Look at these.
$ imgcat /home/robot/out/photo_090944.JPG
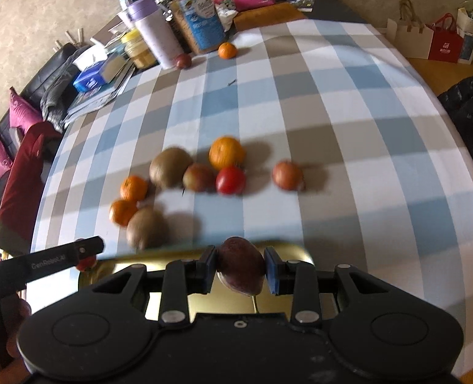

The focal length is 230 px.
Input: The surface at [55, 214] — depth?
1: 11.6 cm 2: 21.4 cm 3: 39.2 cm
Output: 3
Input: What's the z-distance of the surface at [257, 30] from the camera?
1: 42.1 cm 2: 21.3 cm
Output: 1
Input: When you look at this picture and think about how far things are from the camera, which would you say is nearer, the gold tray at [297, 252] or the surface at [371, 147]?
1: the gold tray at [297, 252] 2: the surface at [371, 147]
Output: 1
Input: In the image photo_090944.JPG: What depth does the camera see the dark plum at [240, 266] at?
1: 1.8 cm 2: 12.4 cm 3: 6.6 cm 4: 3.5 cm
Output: 2
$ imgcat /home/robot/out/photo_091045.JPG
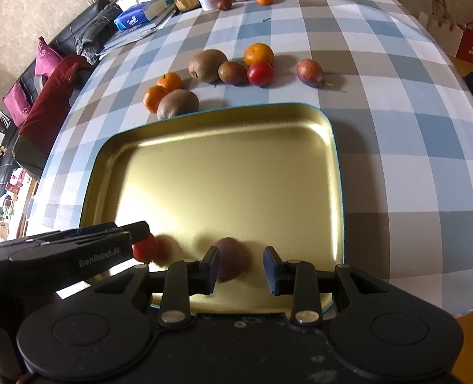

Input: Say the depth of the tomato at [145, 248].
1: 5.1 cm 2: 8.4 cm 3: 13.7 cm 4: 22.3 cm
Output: 4
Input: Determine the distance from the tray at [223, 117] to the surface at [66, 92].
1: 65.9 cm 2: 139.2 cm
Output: 1
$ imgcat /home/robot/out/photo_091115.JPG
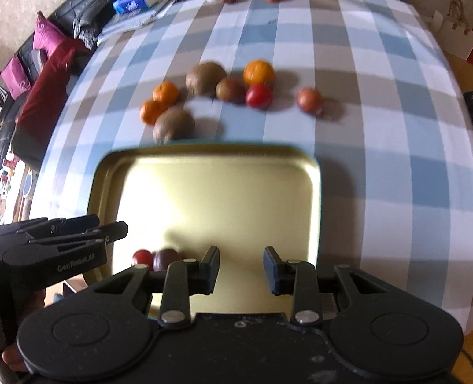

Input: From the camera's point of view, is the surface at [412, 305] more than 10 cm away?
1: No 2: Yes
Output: 1
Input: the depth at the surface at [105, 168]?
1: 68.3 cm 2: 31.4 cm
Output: 2
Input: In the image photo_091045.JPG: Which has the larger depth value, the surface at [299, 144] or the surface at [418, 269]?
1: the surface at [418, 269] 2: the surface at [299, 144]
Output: 2
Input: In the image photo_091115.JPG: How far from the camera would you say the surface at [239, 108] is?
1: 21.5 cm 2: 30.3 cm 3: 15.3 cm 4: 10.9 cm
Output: 2
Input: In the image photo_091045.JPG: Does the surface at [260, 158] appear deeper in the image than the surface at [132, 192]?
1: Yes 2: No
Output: 2
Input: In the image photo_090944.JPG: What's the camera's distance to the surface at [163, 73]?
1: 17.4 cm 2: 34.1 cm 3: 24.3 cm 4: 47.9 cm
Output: 4
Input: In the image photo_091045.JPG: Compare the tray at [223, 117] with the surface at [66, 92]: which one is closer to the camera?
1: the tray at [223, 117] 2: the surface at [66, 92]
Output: 1
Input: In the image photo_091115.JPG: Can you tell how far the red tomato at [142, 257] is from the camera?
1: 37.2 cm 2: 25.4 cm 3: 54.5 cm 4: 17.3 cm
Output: 2
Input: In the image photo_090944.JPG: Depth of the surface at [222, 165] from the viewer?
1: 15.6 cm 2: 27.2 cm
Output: 2
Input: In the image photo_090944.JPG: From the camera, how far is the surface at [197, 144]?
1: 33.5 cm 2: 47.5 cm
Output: 1
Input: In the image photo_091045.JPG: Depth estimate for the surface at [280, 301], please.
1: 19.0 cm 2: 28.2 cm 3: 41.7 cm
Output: 1
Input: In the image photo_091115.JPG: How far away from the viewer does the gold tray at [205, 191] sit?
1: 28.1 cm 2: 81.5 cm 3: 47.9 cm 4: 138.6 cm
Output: 1
